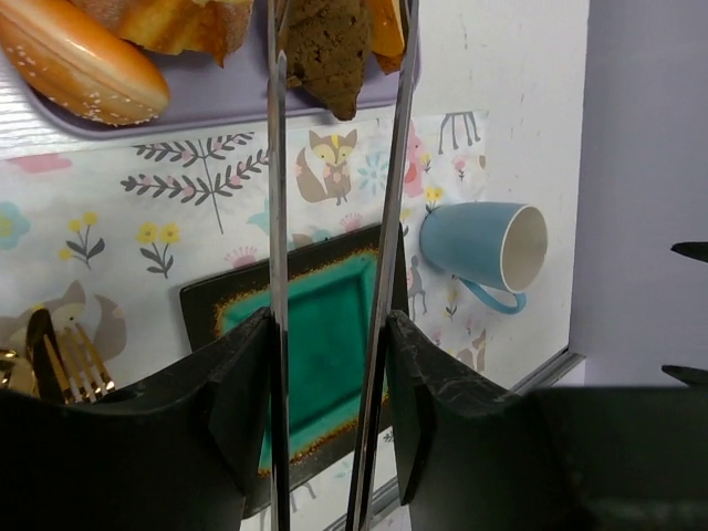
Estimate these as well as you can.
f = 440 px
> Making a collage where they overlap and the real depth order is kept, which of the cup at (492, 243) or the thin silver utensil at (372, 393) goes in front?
the thin silver utensil
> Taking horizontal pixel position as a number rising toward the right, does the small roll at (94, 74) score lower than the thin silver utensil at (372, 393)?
yes
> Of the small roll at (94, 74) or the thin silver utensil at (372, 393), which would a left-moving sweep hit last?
the small roll
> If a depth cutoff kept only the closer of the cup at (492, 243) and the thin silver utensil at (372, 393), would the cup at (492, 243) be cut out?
yes
